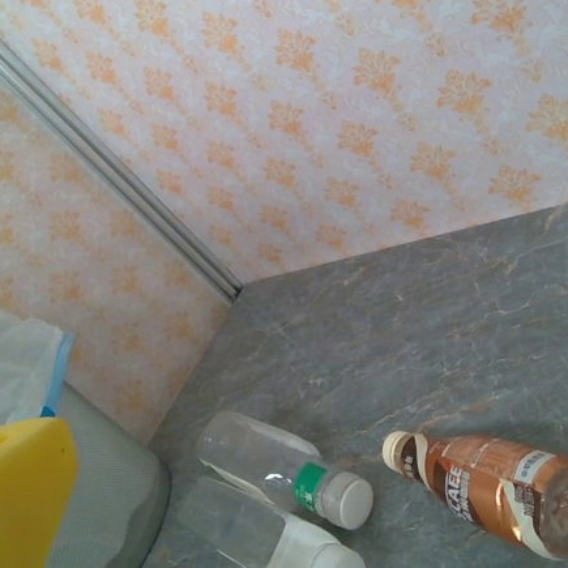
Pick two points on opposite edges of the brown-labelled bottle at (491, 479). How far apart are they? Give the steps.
Physical size ≈ 5.7 cm
Endpoints: (472, 522), (509, 442)
Apparent size = √((509 - 472)² + (522 - 442)²) = 88 px
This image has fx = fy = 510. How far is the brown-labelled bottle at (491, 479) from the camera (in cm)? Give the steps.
Depth = focal length × physical size / apparent size = 510 × 5.7 / 88 = 33.0 cm
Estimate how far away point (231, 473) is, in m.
0.483
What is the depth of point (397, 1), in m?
0.481
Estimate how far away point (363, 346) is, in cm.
58.7
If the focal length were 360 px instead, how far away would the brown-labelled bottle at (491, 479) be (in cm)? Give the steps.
Depth = focal length × physical size / apparent size = 360 × 5.7 / 88 = 23.3 cm
